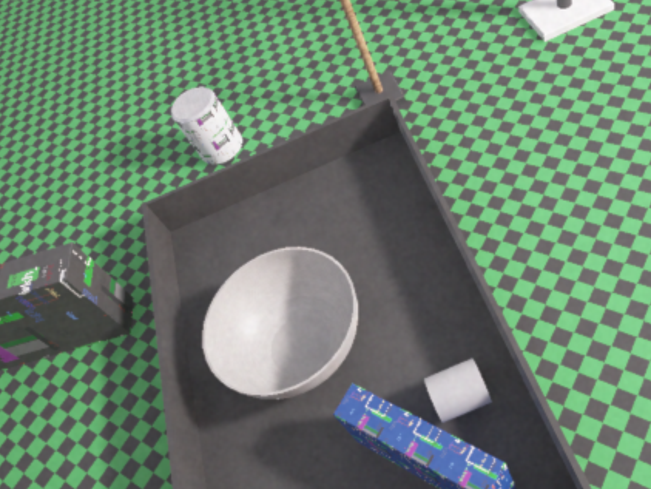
* **est. distance the box near (428, 452) to the can near (207, 125):** 617 mm
* **the cylinder near (457, 391) or the spot at (275, 247) in front:** the cylinder near (457, 391)
* **the spot at (184, 400) depth value:** 894 mm
* **larger camera distance the can near (207, 125) or the spot at (520, 363):** the can near (207, 125)
* **depth order the box near (428, 452) vs the spot at (184, 147) - farther:** the spot at (184, 147)
* **the spot at (184, 147) → the cylinder near (457, 391) length:** 673 mm
